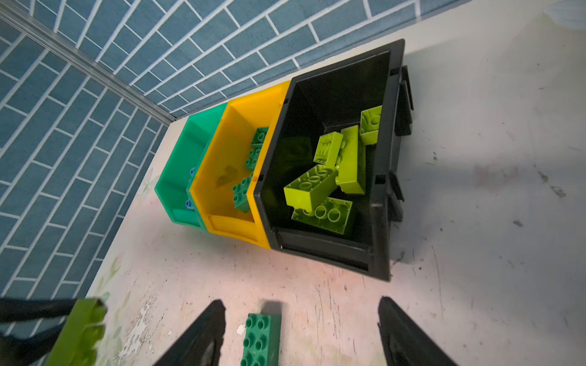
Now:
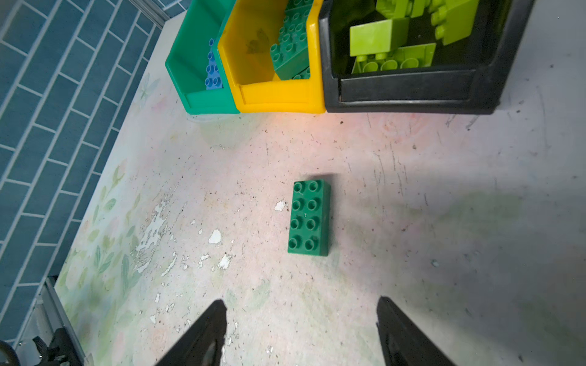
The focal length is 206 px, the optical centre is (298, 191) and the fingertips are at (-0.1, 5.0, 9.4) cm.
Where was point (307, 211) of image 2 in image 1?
[255, 350]
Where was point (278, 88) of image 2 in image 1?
[236, 223]
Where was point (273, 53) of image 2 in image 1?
[234, 193]
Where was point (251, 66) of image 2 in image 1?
[220, 196]
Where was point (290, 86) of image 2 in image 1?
[244, 224]
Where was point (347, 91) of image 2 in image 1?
[283, 240]
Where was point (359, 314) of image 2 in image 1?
out of view
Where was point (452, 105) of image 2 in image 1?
[359, 270]
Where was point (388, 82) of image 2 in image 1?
[312, 242]
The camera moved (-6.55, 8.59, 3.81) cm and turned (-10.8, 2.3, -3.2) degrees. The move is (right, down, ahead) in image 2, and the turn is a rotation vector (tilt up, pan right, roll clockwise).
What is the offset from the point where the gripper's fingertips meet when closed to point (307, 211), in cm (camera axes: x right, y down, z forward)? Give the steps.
In image 1: (255, 350)
Lens distortion: small, but non-square pixels can throw off triangulation
Estimated depth ≈ 18.7 cm
Right of the camera = (x − centre x) × depth / focal length = (307 − 298) × 18.7 / 206 = 0.8 cm
Down from the camera = (y − centre y) × depth / focal length = (211 − 191) × 18.7 / 206 = 1.8 cm
Offset = (right, down, depth) − fingertips = (0.8, 1.8, 18.7) − (-0.1, 5.0, 9.4) = (0.9, -3.2, 9.3) cm
Between the fingers? no
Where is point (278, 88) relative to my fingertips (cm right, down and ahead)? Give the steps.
In image 1: (236, 223)
Lens distortion: small, but non-square pixels can throw off triangulation
Estimated depth ≈ 21.4 cm
Right of the camera ≈ -2.0 cm
Down from the camera ≈ -10.1 cm
Offset = (right, down, depth) − fingertips = (-2.0, -10.1, 21.4) − (-0.1, 5.0, 9.4) = (-1.9, -15.1, 12.0) cm
Between the fingers? no
